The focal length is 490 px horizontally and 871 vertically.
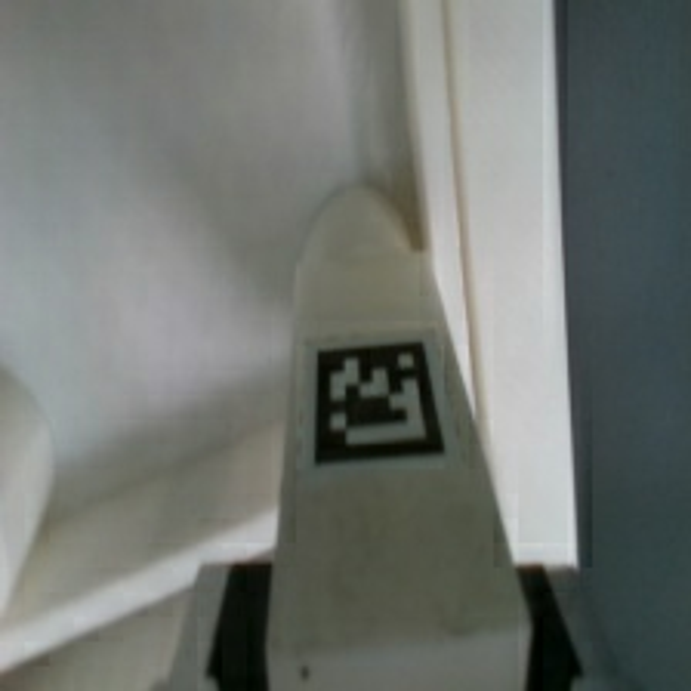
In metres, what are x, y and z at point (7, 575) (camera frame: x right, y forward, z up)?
(-0.096, 0.137, -0.037)

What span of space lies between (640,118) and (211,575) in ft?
0.43

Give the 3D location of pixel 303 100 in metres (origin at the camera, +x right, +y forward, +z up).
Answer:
(-0.012, 0.130, 0.036)

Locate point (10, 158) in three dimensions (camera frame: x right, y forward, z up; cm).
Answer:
(-9.1, 13.1, 2.7)

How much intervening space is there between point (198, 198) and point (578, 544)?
5.74 inches

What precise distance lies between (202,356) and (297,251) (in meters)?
0.04

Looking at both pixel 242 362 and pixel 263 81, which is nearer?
pixel 263 81

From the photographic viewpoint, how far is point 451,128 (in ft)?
0.35

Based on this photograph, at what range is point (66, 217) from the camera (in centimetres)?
13.5

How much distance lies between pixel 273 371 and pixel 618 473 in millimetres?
120

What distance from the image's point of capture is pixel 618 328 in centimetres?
15.4

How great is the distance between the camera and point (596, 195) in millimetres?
142

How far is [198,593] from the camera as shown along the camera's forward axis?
0.08 meters

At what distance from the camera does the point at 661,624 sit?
190 millimetres

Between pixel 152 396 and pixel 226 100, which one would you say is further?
pixel 152 396

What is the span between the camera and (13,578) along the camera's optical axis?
0.14m

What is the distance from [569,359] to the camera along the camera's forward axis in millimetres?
156

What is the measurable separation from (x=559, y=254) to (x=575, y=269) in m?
0.04

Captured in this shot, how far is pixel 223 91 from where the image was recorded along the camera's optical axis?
12.8 cm

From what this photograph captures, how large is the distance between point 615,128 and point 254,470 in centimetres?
11.7
